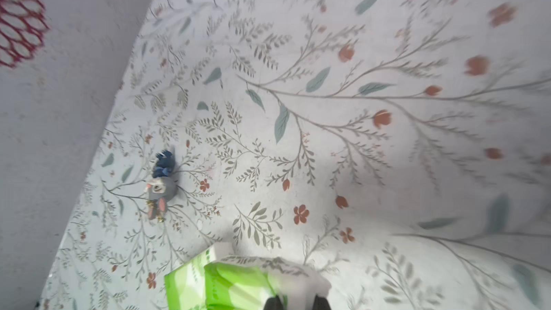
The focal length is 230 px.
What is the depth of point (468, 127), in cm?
16.9
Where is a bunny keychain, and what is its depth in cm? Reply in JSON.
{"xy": [160, 187], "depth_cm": 26.5}
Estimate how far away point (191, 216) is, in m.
0.269
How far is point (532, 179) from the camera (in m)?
0.149
